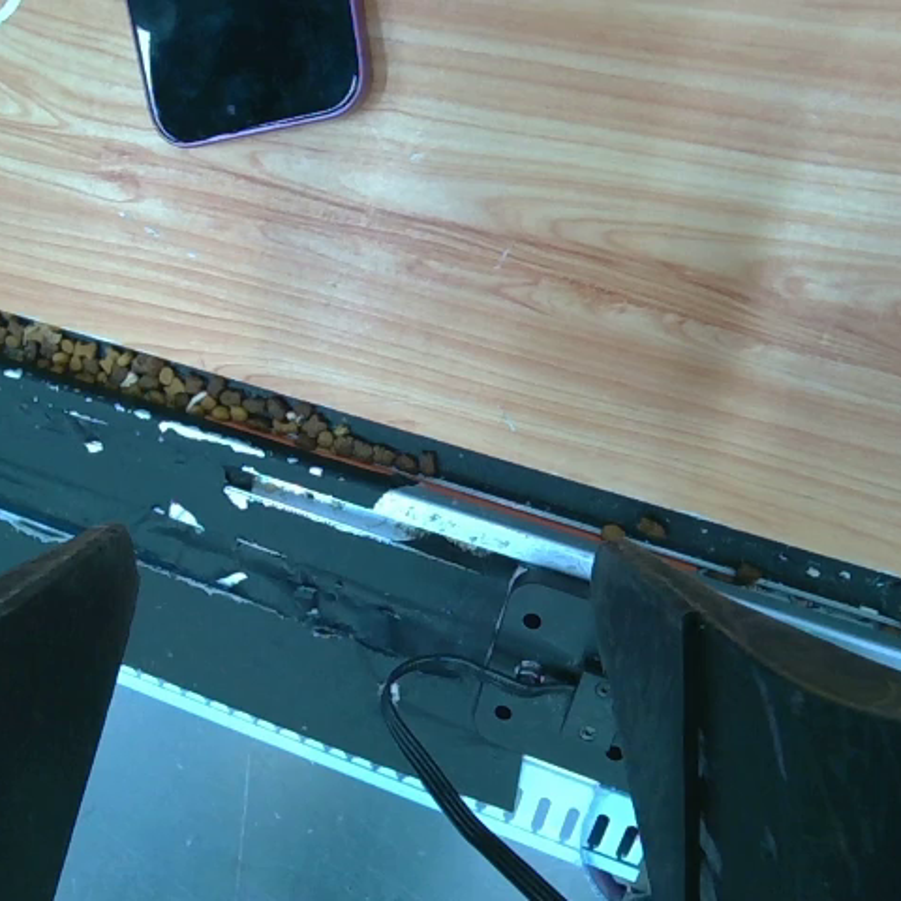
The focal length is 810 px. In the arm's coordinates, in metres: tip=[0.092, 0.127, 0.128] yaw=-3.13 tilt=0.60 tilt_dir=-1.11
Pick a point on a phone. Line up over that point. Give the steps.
Phone: pixel (252, 64)
Going straight down, the gripper lands at: (482, 382)
Offset right in the picture: about -0.069 m
Offset up in the picture: about 0.093 m
Picture right, in the arm's axes = (cos(yaw), sin(yaw)) = (cos(-3.13), sin(-3.13)) = (-1.000, -0.012)
Picture up, in the arm's axes = (-sin(yaw), cos(yaw)) = (0.012, -1.000)
Move = offset right * picture right + offset up * picture up = -0.069 * (-1.000, -0.012) + 0.093 * (0.012, -1.000) = (0.070, -0.092) m
New position = tip + move = (0.092, 0.127) + (0.070, -0.092) = (0.162, 0.035) m
Distance to move = sqrt(0.070^2 + (-0.092)^2) = 0.116 m
Lined up before the move (within 0.02 m)? 0.116 >= 0.02, so no
